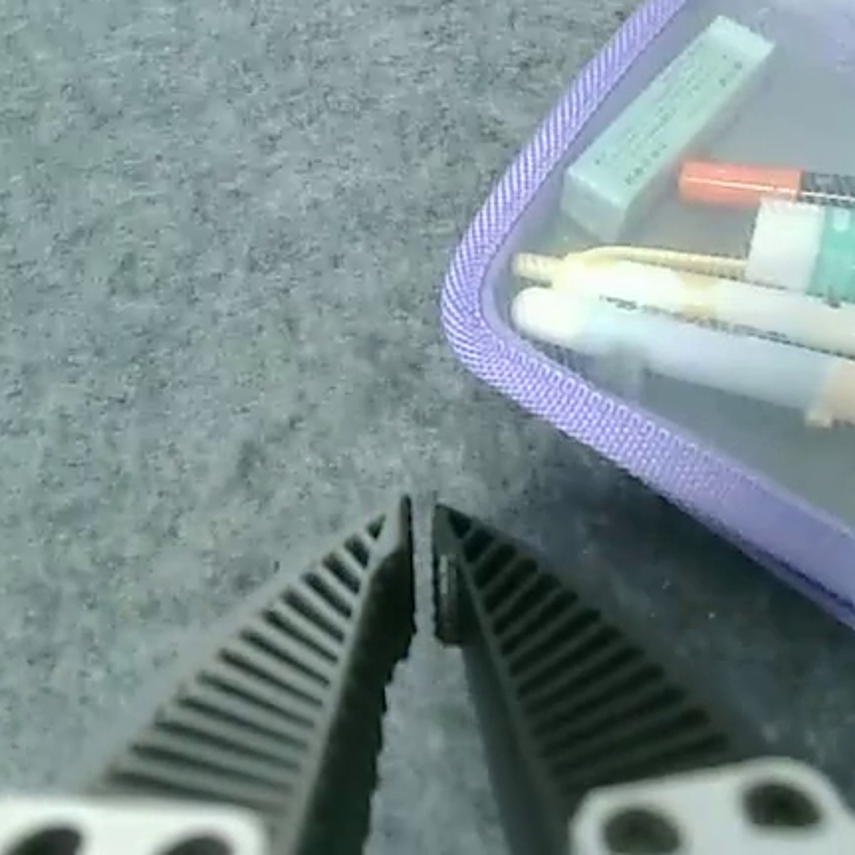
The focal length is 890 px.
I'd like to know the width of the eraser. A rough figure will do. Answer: 2 cm
